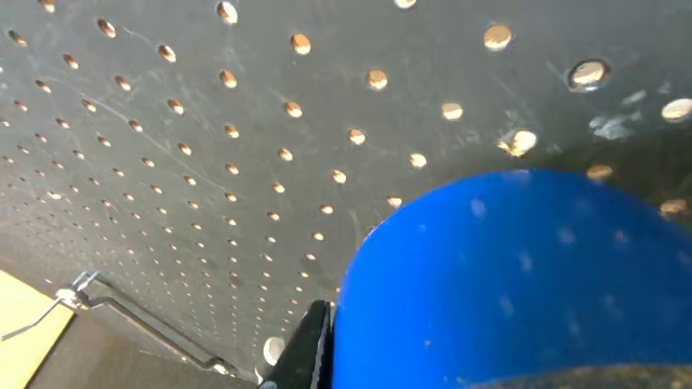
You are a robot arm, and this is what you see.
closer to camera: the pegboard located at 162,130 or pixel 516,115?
Pretty sure it's pixel 516,115.

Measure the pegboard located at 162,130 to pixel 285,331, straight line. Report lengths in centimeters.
Best guess: 19.7 cm.

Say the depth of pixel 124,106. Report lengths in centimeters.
It's about 14.5 cm away.

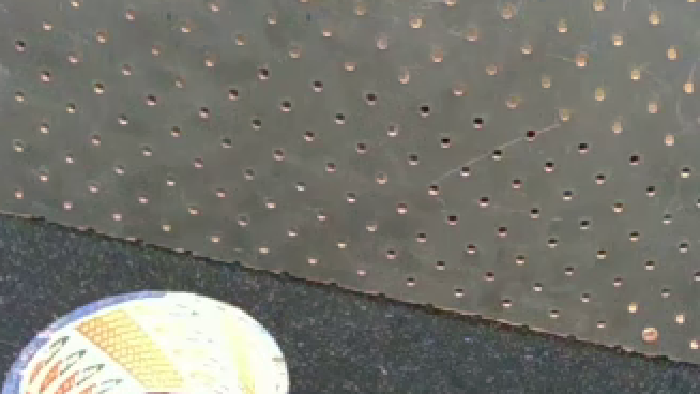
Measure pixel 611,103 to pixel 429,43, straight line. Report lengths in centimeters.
Best guess: 9.0 cm.

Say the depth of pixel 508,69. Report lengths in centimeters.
It's about 32.2 cm away.

